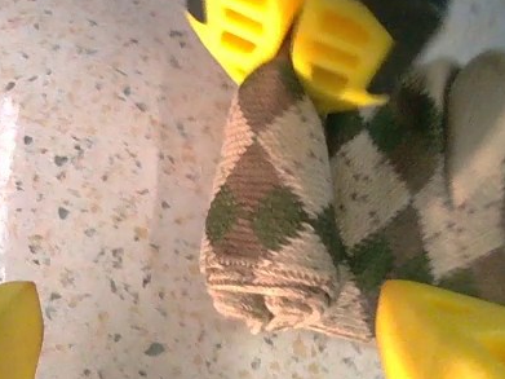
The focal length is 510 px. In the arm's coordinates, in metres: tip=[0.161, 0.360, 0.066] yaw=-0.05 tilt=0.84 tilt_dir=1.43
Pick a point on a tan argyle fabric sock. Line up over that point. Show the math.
Tan argyle fabric sock: pixel (468, 186)
Spot straight below the gripper: (190, 313)
Offset right in the picture: about 0.078 m
Offset up in the picture: about 0.034 m
Picture right, in the arm's axes = (cos(yaw), sin(yaw)) = (cos(-0.05), sin(-0.05)) = (0.999, -0.050)
Picture up, in the arm's axes = (-sin(yaw), cos(yaw)) = (0.050, 0.999)
Move = offset right * picture right + offset up * picture up = 0.078 * (0.999, -0.050) + 0.034 * (0.050, 0.999) = (0.080, 0.030) m
Target = tip + move = (0.161, 0.360) + (0.080, 0.030) = (0.241, 0.390) m
Distance to move = sqrt(0.080^2 + 0.030^2) = 0.085 m
Lined up before the move (within 0.02 m)? 0.085 >= 0.02, so no
